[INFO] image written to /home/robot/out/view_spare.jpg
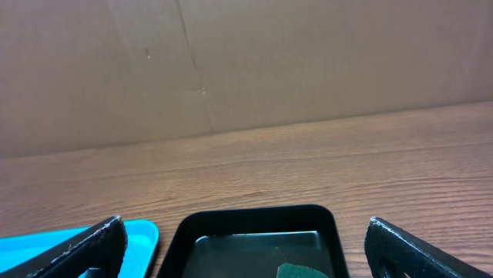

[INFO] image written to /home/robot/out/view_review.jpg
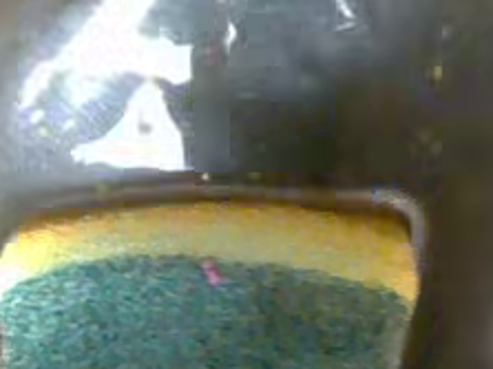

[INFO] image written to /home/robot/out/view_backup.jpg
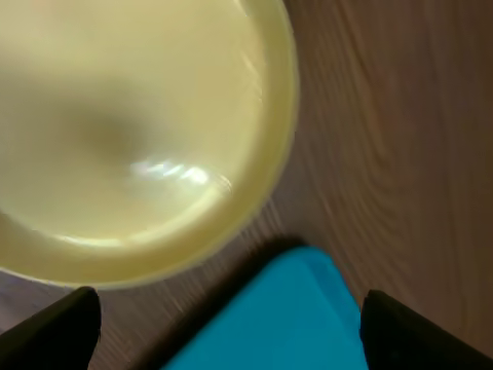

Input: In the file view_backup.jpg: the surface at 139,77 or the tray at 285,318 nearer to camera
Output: surface at 139,77
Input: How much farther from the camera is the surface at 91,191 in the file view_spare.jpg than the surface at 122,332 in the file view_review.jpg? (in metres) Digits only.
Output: 0.428
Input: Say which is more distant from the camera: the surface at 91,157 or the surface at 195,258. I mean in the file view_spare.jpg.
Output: surface at 91,157
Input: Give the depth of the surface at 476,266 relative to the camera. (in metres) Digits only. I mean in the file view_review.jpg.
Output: 0.113
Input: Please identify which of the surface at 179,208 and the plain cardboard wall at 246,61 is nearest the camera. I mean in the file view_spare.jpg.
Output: surface at 179,208
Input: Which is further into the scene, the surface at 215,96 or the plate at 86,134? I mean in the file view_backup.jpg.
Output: surface at 215,96
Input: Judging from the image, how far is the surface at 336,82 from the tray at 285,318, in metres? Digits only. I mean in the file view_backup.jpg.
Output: 0.194
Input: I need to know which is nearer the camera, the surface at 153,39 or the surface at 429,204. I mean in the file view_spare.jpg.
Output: surface at 429,204
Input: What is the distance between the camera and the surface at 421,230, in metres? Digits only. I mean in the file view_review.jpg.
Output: 0.110
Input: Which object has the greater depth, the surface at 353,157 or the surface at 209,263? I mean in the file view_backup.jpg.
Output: surface at 353,157
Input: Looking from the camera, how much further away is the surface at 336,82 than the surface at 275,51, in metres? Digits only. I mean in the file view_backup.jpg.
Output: 0.041
